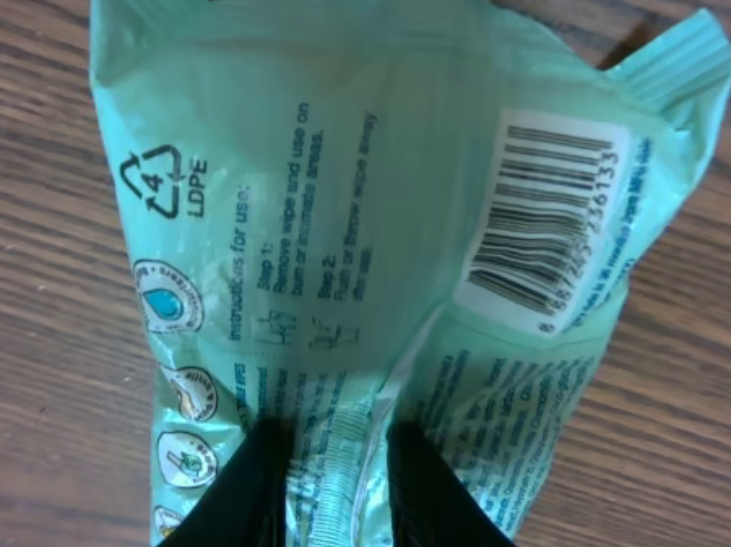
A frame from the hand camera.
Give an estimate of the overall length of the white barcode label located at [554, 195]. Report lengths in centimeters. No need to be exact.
3
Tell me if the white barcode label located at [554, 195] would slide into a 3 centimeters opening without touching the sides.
yes
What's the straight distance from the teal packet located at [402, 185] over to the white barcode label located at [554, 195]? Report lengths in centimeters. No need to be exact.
2
